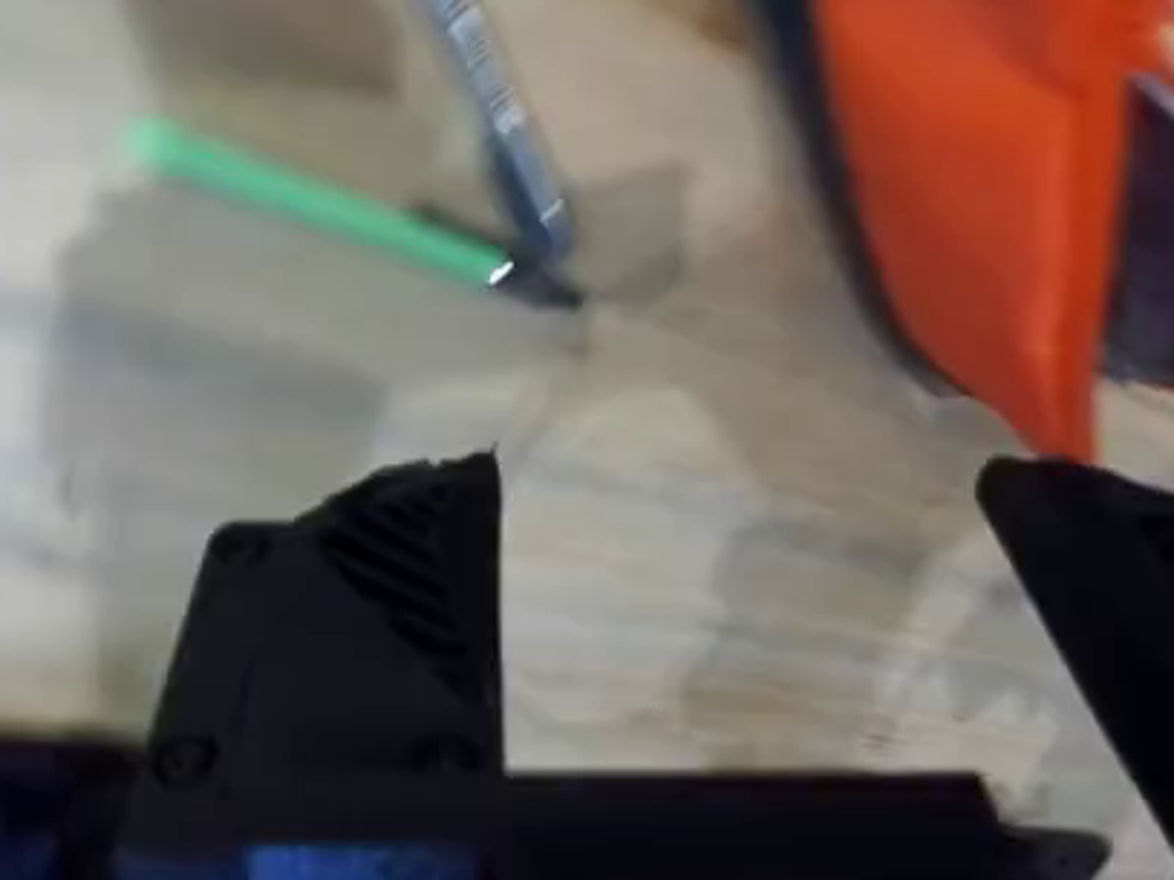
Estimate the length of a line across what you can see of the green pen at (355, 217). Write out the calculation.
True span: about 14.5 cm
Edges: (128, 134), (580, 300)
Span in pixels = sqrt((580 - 128)^2 + (300 - 134)^2) = 482 px
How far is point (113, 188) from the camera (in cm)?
27.9
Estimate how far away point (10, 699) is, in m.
0.331
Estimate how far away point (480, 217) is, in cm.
32.3
